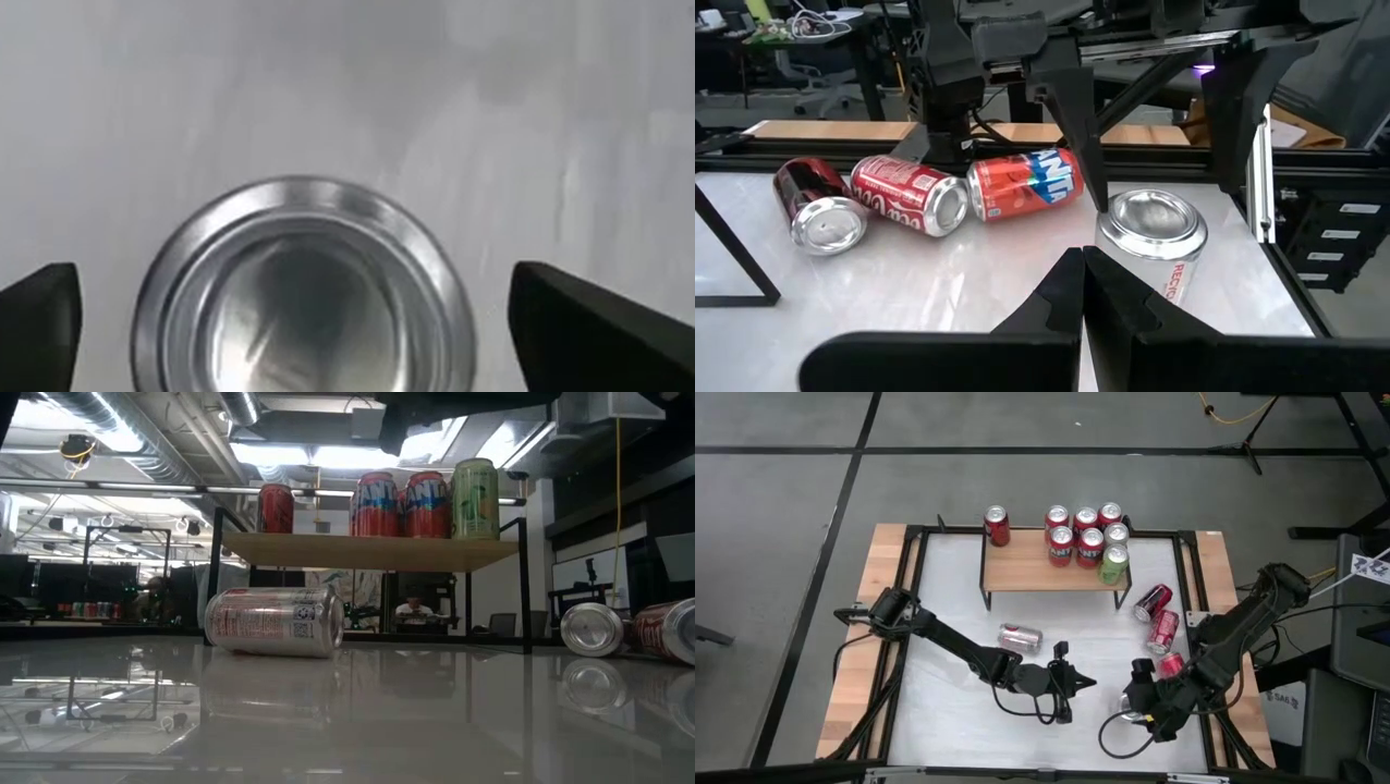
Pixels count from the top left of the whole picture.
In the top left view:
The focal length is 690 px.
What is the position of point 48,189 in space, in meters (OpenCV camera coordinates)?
(-0.110, -0.002, 0.239)

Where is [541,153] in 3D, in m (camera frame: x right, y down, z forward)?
(0.068, -0.015, 0.259)

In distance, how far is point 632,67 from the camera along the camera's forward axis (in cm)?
26.7

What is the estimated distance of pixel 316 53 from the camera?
25.7 centimetres

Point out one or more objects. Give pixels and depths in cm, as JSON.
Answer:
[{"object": "upright silver-topped can", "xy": [304, 343], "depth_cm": 12.0}]

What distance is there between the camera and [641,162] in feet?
0.860

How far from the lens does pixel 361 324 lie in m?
0.121

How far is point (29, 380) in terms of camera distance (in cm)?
7.8

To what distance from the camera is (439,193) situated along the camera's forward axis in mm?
254

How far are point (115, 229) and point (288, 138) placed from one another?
7.2 cm

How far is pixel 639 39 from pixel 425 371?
7.70 inches

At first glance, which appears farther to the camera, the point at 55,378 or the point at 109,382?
the point at 109,382

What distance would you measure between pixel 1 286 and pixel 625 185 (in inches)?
8.93

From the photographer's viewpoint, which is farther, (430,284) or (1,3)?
(1,3)

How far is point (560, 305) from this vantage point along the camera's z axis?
9.9 centimetres

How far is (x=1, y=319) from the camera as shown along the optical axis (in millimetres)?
76

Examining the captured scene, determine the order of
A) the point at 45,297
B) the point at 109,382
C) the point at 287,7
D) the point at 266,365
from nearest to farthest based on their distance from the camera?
1. the point at 45,297
2. the point at 266,365
3. the point at 109,382
4. the point at 287,7

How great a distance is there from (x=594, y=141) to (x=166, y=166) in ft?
0.507
